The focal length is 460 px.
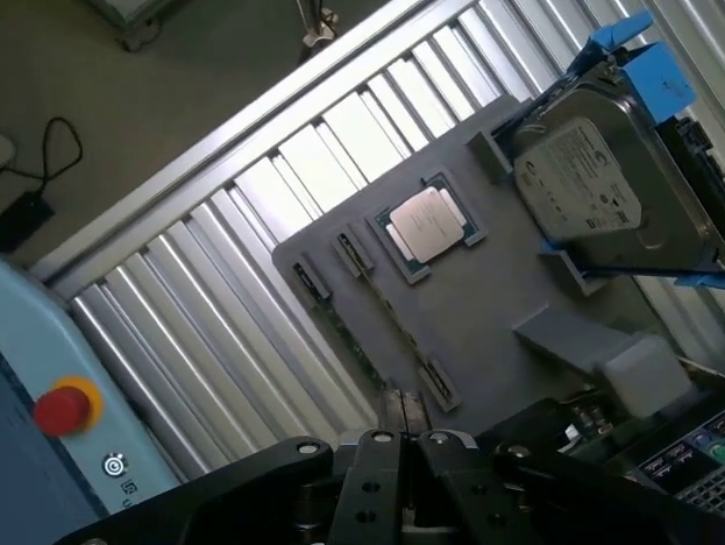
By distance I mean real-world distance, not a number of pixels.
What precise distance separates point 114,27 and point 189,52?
0.567 ft

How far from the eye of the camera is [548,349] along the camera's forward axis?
265mm

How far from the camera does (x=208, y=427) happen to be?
34.6 cm

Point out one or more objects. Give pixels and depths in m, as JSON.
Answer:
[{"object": "square processor chip", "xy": [426, 224], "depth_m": 0.312}, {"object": "ram", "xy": [346, 334], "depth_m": 0.332}, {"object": "red button", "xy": [65, 405], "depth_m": 0.283}, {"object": "grey holder", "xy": [478, 306], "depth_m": 0.329}]

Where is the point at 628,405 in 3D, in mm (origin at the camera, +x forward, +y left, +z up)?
(193, -113, -57)

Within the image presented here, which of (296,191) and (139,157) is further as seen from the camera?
(139,157)

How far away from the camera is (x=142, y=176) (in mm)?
1202

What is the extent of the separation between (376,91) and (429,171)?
7.4 centimetres

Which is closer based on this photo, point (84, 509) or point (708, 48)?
point (84, 509)

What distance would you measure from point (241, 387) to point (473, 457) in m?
0.275

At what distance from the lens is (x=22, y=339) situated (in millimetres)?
300

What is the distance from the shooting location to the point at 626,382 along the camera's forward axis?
0.629 ft

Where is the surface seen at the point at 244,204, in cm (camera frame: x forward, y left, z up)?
(34.0, 8.7, 5.0)

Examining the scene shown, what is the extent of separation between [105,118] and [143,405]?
111.3 cm

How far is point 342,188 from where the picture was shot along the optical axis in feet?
1.098

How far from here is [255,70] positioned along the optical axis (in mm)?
1170

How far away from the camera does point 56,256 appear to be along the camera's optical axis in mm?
338
